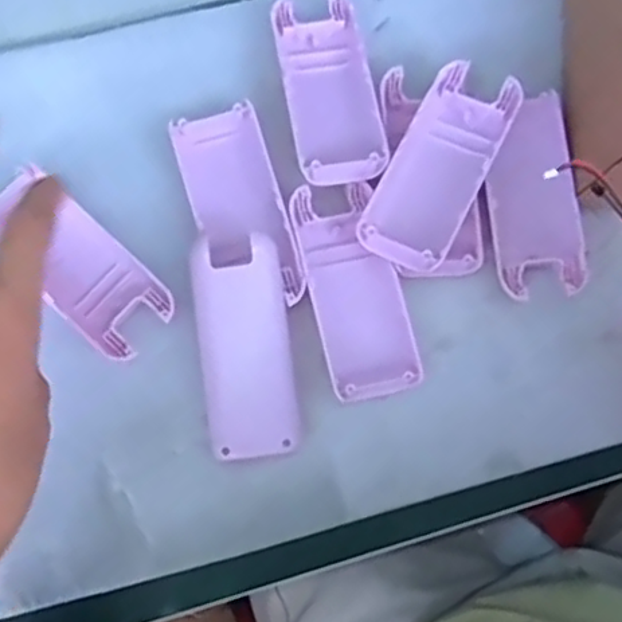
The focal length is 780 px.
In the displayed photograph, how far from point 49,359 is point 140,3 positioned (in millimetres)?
195

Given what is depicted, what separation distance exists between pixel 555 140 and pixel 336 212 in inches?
4.56

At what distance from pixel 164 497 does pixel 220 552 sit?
3.7 centimetres

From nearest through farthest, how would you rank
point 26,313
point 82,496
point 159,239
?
1. point 26,313
2. point 82,496
3. point 159,239

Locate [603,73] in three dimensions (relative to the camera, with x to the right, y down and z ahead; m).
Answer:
(0.136, -0.110, 0.374)

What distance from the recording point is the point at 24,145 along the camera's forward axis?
395 mm

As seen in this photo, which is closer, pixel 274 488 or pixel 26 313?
pixel 26 313

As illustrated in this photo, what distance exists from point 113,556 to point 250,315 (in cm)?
12.9

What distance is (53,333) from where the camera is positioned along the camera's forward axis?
361mm

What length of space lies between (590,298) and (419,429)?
0.103m

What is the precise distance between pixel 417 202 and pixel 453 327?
2.52 inches

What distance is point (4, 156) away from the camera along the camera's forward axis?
0.390 meters

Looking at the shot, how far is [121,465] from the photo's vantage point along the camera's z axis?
0.357m

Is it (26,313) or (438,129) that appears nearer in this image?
(26,313)

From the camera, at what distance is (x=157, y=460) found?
35.8 centimetres

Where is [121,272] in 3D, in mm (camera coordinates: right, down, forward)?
(-89, -18, 366)

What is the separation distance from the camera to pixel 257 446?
349 millimetres

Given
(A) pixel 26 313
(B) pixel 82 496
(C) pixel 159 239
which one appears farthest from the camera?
(C) pixel 159 239

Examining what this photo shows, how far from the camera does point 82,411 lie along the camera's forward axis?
14.07 inches

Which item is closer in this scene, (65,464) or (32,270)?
(32,270)

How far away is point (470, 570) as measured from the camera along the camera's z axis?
52.4cm

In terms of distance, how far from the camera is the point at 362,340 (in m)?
0.368

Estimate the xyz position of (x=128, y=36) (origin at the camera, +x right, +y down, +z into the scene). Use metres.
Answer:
(-0.096, -0.143, 0.414)
